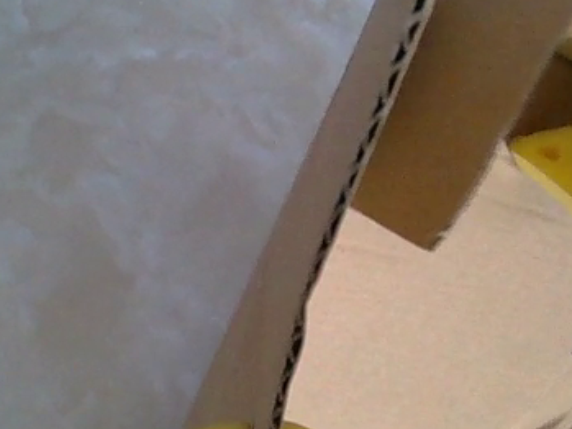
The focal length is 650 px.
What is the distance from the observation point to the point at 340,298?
0.577ft

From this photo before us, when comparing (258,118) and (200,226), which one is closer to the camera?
(200,226)

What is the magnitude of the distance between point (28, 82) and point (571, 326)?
0.219 meters

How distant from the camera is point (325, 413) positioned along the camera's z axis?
0.198 m

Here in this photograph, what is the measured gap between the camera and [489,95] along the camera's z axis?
0.366 ft

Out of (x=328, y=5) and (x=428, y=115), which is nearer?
(x=428, y=115)

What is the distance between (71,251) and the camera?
8.91 inches

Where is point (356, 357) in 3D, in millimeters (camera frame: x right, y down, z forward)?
(20, 42, 189)

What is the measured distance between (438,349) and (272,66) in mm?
190

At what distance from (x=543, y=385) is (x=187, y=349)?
0.126 meters

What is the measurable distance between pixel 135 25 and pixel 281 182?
0.329ft

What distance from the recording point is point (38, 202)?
0.228 m

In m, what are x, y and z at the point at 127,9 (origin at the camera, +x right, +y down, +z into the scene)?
(-0.075, -0.097, 0.301)

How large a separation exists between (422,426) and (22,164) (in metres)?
0.169

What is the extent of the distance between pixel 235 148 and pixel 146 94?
4.6 centimetres

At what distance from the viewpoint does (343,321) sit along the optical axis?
0.180 metres

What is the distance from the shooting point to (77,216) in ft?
0.769

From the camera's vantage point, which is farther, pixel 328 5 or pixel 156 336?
pixel 328 5

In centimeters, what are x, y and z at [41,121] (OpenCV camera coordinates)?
(-9.5, -3.6, 24.5)

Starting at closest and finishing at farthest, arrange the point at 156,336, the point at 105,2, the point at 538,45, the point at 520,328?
the point at 538,45, the point at 520,328, the point at 156,336, the point at 105,2

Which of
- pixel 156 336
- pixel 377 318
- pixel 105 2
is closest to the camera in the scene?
pixel 377 318

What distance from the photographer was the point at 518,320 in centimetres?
20.5

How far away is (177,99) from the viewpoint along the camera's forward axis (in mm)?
290
